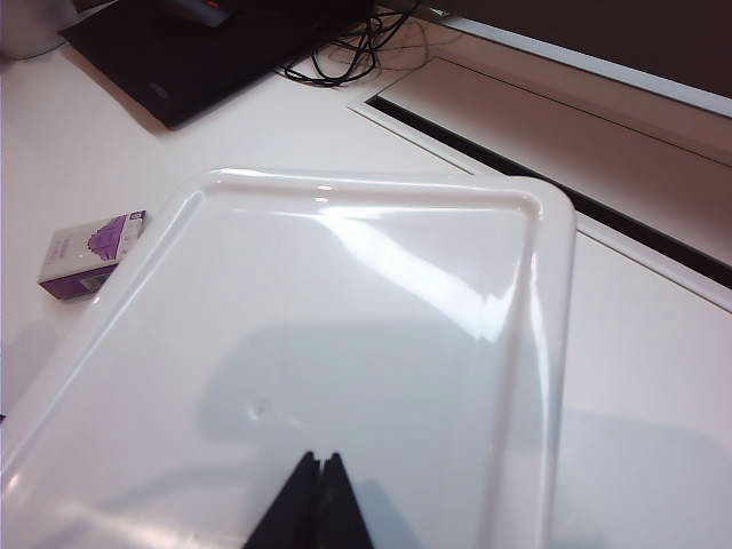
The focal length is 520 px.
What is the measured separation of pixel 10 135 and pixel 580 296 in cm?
62.8

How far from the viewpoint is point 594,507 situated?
0.237 meters

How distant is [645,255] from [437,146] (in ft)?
0.596

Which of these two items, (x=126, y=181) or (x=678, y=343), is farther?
(x=126, y=181)

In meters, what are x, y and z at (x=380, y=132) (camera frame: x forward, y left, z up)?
(0.456, -0.007, 0.123)

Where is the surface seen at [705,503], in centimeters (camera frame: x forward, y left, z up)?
(22.9, -14.7, -10.2)

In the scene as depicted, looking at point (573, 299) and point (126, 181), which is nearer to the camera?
point (573, 299)

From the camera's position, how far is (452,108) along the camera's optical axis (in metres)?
0.455

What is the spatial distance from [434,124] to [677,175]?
0.190 m

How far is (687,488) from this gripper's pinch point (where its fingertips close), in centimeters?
21.3

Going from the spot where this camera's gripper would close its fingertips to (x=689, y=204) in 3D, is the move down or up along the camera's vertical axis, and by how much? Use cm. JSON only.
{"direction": "up", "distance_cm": 8.1}

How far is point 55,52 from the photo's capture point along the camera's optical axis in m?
0.727

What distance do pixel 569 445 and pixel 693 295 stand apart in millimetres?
117

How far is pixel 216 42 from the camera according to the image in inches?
22.99

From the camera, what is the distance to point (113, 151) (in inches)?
20.57

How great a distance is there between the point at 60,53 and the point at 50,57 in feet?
0.045

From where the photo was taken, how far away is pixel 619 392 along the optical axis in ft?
0.880

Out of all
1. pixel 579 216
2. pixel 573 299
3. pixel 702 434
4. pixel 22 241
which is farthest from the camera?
pixel 22 241

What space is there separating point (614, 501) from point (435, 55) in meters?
0.428

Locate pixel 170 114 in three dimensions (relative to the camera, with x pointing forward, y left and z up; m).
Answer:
(0.519, 0.200, 0.157)

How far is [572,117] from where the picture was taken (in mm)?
414

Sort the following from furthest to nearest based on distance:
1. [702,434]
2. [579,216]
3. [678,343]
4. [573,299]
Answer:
[579,216], [573,299], [678,343], [702,434]

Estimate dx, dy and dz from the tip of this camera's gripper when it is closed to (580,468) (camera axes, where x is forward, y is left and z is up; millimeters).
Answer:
(153, -108, -56)

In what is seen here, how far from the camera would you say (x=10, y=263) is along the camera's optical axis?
43.9cm

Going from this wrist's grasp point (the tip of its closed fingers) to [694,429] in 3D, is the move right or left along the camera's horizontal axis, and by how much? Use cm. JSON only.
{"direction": "right", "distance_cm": 16.3}

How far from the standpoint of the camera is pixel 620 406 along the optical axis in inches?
10.38
